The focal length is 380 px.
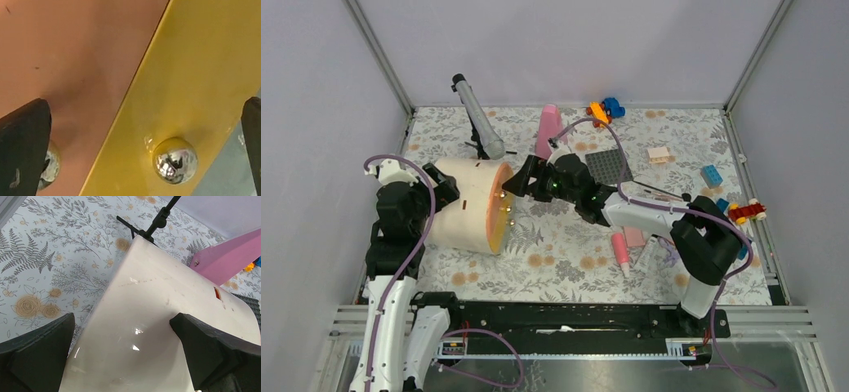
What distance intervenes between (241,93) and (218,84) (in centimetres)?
1.8

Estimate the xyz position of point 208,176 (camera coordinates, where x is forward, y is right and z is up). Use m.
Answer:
(0.231, 0.047, -0.046)

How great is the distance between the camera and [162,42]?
0.508 feet

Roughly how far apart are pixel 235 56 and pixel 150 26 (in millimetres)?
51

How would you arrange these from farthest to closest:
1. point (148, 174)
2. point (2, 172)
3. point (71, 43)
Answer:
point (148, 174), point (71, 43), point (2, 172)

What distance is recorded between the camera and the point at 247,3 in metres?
0.158

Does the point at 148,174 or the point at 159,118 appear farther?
the point at 148,174

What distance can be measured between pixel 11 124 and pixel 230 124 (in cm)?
12.9

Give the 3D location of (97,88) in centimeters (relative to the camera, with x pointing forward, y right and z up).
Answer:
(15.7, -1.3, 0.4)

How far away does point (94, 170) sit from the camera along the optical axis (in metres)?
0.187

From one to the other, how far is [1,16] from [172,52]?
7.0cm

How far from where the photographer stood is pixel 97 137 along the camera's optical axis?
17.5 centimetres

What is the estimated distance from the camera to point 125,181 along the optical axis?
0.660 feet

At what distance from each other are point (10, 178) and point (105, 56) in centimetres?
5.9

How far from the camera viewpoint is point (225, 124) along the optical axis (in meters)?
0.205

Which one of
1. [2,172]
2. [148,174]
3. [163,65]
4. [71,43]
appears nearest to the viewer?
[2,172]

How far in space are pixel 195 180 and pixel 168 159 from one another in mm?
47

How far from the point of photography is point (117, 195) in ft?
0.676

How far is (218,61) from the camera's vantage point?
17.4 cm

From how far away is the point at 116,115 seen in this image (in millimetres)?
171

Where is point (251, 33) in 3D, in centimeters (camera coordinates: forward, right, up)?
(17.0, 5.5, 2.9)

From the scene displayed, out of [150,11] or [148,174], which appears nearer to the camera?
[150,11]

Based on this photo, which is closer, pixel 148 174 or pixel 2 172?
pixel 2 172
